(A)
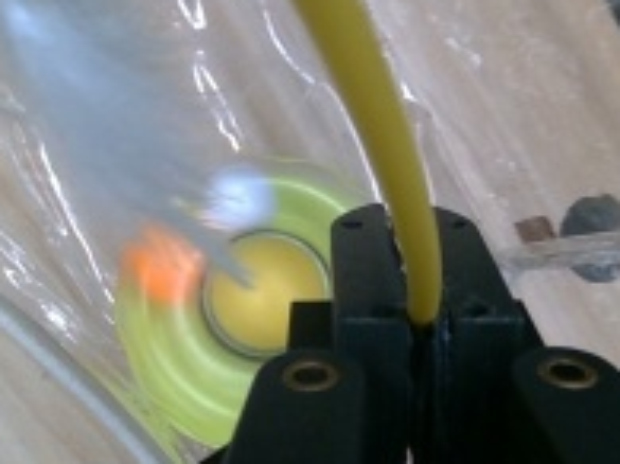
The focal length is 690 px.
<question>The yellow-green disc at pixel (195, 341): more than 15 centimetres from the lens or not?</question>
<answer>Yes.</answer>
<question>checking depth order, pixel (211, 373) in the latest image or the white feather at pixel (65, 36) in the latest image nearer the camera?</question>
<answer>Pixel (211, 373) in the latest image.</answer>
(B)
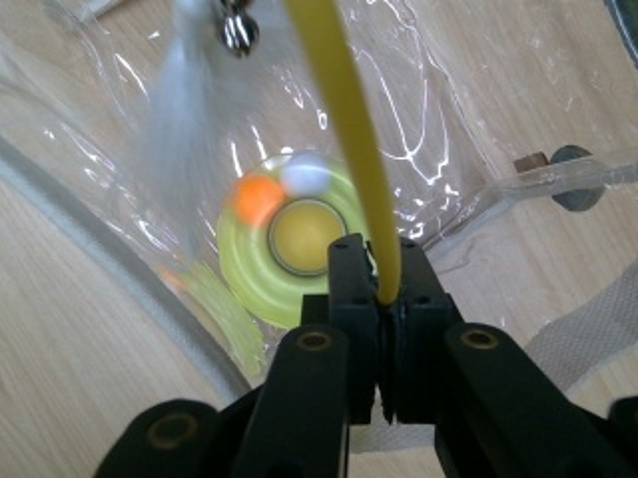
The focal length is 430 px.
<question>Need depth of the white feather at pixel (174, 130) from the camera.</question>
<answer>27.3 centimetres.</answer>
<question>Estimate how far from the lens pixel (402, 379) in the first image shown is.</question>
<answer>8.2 centimetres.</answer>
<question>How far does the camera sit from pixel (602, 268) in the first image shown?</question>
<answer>38.5 centimetres.</answer>
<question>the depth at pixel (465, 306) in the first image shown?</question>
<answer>8.4 centimetres.</answer>
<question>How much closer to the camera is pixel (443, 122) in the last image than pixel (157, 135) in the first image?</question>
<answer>4.5 centimetres.</answer>
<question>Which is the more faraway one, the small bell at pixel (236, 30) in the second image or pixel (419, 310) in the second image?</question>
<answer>The small bell at pixel (236, 30) in the second image.</answer>
